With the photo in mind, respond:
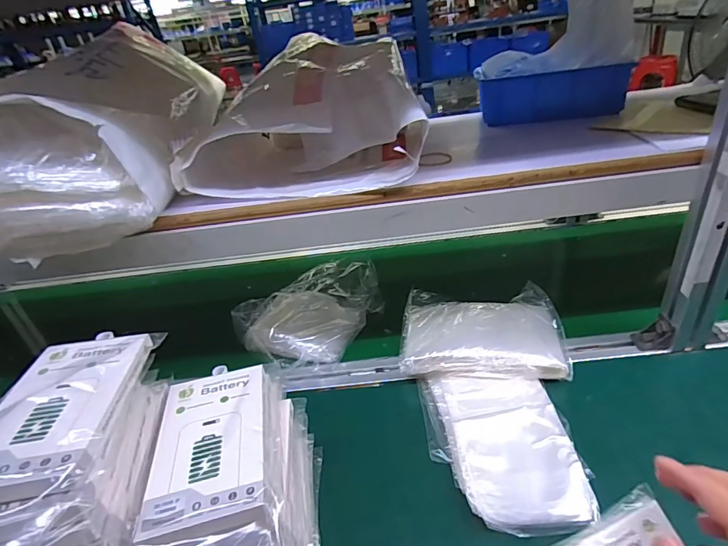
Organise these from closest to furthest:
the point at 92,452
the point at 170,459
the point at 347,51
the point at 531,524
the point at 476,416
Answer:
the point at 92,452 → the point at 170,459 → the point at 531,524 → the point at 476,416 → the point at 347,51

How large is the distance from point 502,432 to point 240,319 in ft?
1.166

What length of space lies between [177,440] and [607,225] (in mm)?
755

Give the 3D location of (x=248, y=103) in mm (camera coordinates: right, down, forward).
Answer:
(-123, -182, 472)

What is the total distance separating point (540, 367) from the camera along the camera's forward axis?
1.562 feet

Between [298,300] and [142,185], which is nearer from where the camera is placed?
[142,185]

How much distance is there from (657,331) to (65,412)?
1.929 feet

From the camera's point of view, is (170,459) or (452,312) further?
(452,312)

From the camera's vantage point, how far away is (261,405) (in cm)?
34.6

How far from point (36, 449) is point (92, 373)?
0.200 ft

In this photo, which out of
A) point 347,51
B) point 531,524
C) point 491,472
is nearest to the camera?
point 531,524

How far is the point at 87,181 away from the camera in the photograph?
411mm

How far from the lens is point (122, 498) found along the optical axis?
0.932ft

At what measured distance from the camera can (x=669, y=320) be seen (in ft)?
1.596

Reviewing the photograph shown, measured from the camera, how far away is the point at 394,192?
0.444 m

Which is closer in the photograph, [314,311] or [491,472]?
[491,472]

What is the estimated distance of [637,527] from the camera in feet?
0.793

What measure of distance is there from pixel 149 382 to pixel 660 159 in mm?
519

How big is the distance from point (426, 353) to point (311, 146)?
28.7 cm

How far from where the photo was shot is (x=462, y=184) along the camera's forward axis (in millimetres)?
440

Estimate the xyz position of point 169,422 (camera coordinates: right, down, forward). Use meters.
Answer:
(-0.149, 0.116, 0.342)

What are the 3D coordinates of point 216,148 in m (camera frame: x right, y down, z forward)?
(-0.181, -0.155, 0.547)

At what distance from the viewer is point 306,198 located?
0.452 meters
